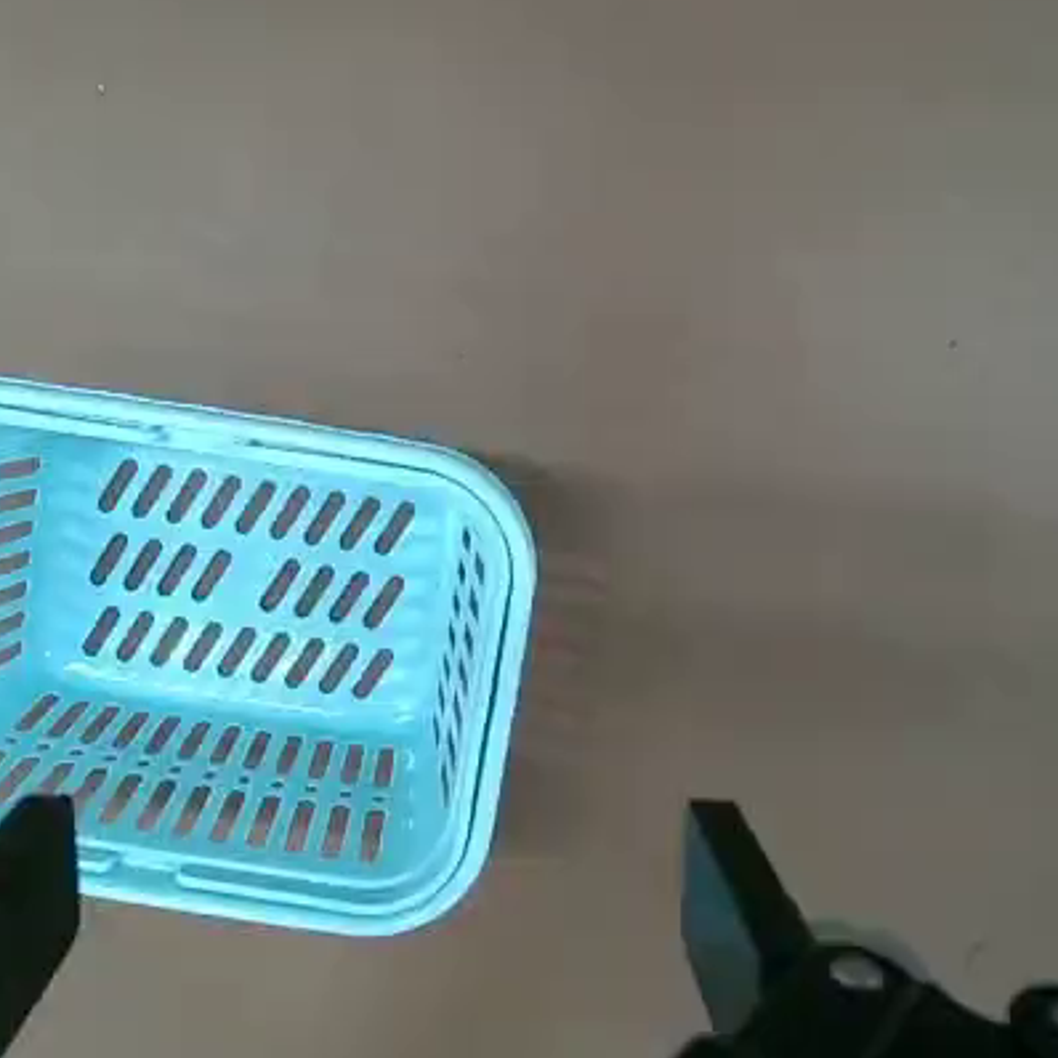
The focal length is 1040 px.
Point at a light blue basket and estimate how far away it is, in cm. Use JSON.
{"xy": [232, 628], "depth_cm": 65.1}
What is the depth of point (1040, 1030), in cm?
8.9
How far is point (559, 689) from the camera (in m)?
0.65
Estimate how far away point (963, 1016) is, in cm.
9.6
